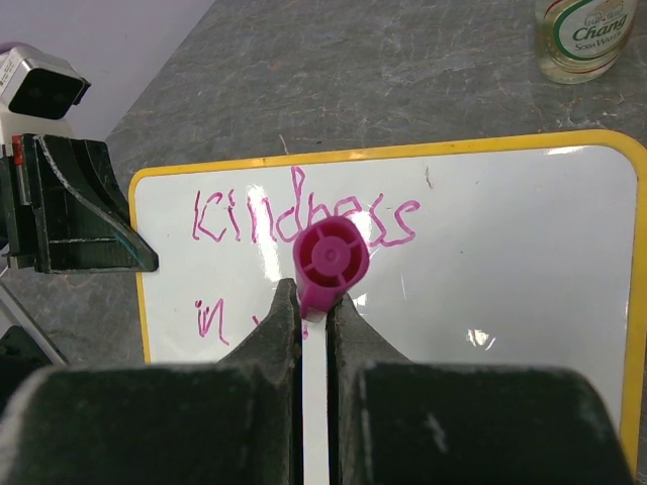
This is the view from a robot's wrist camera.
The surface at (108,16) is how far from the camera? 0.649 meters
Give me the range from the camera to the marker at pixel (329,259). 0.072 meters
From where this photo was taken, how far away is the surface at (185,253)? 0.267 meters
For this image, is the surface at (556,154) less than 0.079 meters away from the camera? Write 1 for yes and 0 for no. 0
What depth would a depth sensor at the camera report for the surface at (108,295)? 0.454 meters
Tell me whether the surface at (343,27) is closer to the camera than the surface at (39,35). Write 1 for yes and 0 for no. 1
I'd like the distance from the camera to the surface at (191,153). 0.515 meters
